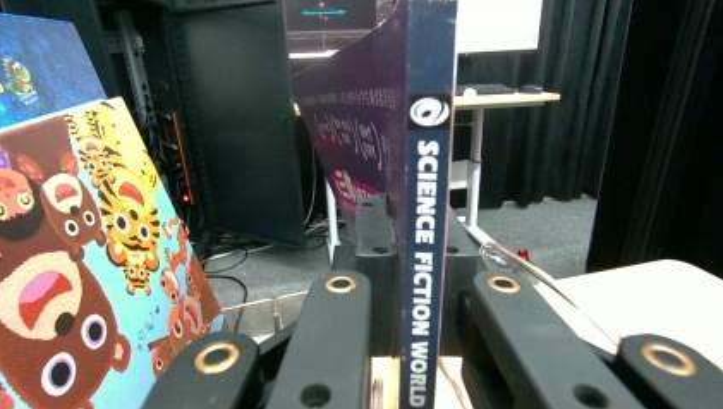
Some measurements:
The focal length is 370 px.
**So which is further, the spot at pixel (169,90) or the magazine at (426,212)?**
spot at pixel (169,90)

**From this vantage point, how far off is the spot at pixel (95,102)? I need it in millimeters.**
160

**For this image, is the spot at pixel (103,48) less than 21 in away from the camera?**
nope

